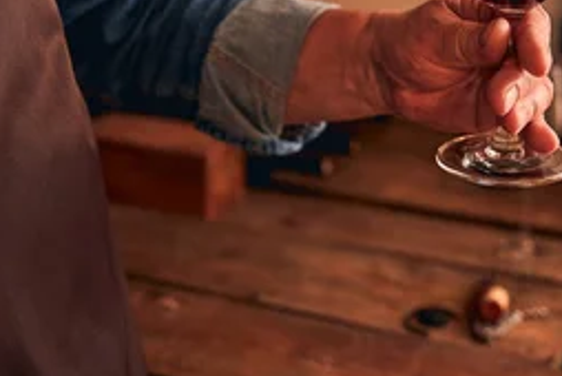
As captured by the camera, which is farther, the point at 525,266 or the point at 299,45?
the point at 525,266

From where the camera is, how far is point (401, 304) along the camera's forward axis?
4.24 ft

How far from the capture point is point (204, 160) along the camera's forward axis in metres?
1.52

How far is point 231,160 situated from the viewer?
1.58m

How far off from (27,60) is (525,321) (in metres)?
0.75

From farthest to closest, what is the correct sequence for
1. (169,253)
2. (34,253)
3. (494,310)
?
(169,253) > (494,310) > (34,253)

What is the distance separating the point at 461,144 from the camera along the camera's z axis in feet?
3.25

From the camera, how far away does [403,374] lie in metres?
1.14

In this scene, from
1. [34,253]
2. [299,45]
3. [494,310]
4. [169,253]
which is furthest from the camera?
[169,253]

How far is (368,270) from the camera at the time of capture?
54.2 inches

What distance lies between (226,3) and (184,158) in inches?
20.2

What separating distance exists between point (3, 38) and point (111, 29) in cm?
33

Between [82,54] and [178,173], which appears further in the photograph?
[178,173]

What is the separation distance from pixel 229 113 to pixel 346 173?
2.22 feet

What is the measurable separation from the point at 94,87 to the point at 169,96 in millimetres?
92

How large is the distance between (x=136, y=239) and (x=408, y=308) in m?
0.45

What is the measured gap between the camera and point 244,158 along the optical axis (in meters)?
1.64

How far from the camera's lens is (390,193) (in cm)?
161

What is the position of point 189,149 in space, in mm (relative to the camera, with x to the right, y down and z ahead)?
(-142, -61, 1538)

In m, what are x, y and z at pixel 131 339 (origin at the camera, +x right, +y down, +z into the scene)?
(-0.14, 0.14, 0.92)

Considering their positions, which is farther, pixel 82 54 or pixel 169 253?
pixel 169 253

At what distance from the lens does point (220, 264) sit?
1418 millimetres

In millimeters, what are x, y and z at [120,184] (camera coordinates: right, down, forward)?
(-256, -7, 1598)
